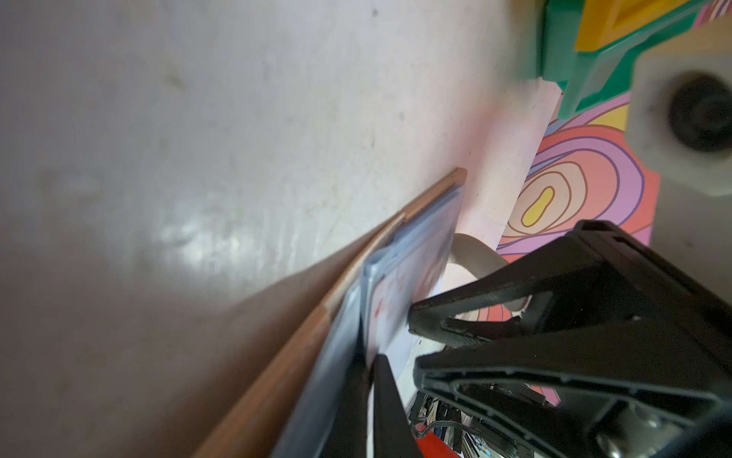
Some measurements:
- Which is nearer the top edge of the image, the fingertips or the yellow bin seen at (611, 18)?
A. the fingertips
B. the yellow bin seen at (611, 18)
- B
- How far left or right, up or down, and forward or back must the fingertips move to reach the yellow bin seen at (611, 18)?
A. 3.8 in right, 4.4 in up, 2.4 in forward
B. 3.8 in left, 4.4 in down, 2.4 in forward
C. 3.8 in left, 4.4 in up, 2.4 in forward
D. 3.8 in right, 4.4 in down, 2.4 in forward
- A
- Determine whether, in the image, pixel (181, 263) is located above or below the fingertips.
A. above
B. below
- A
